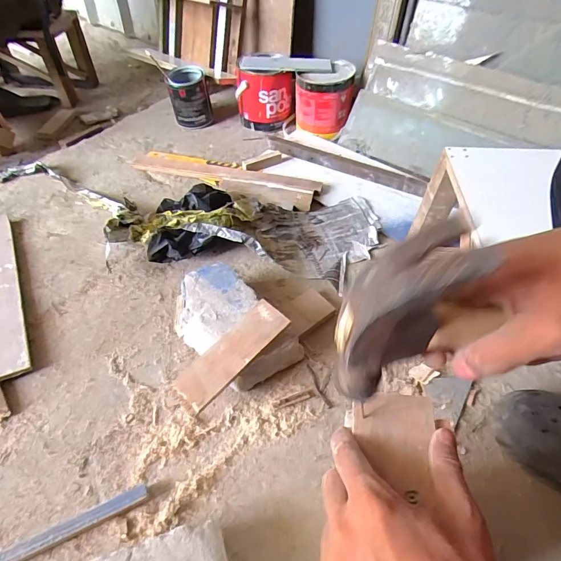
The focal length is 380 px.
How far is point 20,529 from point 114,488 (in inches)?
4.34

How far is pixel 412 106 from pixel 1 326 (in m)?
0.98

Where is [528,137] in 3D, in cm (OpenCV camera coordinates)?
(55.4, -31.9, 85.4)

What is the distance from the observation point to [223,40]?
1020 millimetres

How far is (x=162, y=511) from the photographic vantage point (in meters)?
0.47

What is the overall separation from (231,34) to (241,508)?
3.537ft

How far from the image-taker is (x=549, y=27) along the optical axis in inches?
32.03

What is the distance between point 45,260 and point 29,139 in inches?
21.04

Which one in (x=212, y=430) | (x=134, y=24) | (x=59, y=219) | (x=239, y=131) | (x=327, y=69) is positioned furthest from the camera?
(x=134, y=24)

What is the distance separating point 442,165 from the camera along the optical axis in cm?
63.7

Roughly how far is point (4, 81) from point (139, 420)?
4.324 feet

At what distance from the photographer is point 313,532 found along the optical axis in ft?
1.52

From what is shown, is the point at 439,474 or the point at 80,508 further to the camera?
the point at 80,508

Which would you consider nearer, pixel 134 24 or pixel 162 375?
pixel 162 375

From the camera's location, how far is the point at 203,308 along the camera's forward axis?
1.930 ft

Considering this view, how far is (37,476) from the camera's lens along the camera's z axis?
0.50 meters

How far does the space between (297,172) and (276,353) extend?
0.55m

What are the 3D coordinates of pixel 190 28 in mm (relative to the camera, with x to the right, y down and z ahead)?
(-246, -687, 1041)

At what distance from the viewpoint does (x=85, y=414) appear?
55.1 cm

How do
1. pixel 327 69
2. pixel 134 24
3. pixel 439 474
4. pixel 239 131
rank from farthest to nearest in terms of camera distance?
pixel 134 24 > pixel 239 131 > pixel 327 69 > pixel 439 474

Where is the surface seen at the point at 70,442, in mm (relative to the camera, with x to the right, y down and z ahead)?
(-289, 223, 527)

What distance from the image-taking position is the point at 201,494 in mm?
487

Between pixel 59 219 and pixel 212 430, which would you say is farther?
pixel 59 219
